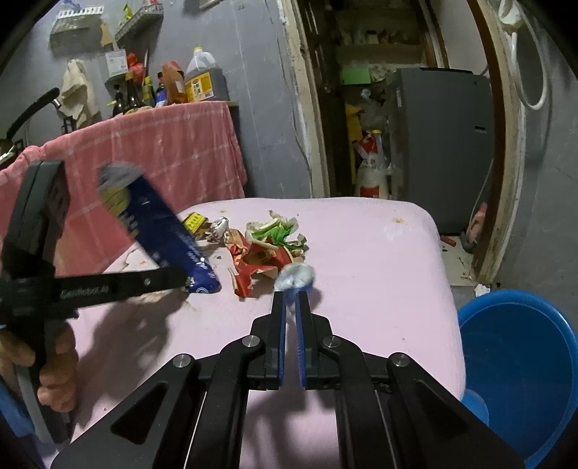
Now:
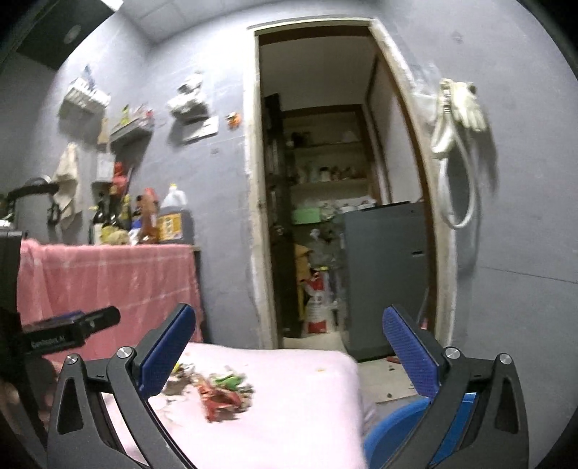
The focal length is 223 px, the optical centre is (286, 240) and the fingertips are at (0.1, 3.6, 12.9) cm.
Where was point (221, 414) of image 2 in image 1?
[259, 285]
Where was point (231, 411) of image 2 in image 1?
[274, 277]
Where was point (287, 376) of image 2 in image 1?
[352, 226]
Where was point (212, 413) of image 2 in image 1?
[247, 283]
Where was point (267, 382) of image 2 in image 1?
[325, 232]
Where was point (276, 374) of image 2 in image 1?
[337, 224]
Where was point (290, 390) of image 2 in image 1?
[359, 244]
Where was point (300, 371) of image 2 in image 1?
[369, 220]
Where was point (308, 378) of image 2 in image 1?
[382, 229]
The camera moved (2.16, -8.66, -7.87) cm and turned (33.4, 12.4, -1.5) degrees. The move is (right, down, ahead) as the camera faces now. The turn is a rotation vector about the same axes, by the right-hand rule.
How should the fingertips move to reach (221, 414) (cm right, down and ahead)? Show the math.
Match in image 1: (259, 285)
Lens distortion: too large to triangulate
Depth ≈ 20.8 cm
Right of the camera ≈ -8.2 cm
Down from the camera ≈ 22.1 cm
From the fingertips = (right, down, depth) - fingertips = (-8.2, 22.1, 20.8) - (0.1, 3.6, 12.9) = (-8.3, 18.5, 7.9) cm
Would the fingertips close on that exact spot? no
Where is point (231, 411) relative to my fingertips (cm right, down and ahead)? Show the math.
Match in image 1: (274, 277)
Lens distortion: too large to triangulate
Depth ≈ 22.0 cm
Right of the camera ≈ -7.2 cm
Down from the camera ≈ 22.2 cm
From the fingertips = (right, down, depth) - fingertips = (-7.2, 22.2, 22.0) - (0.1, 3.6, 12.9) = (-7.3, 18.6, 9.1) cm
Would the fingertips close on that exact spot? no
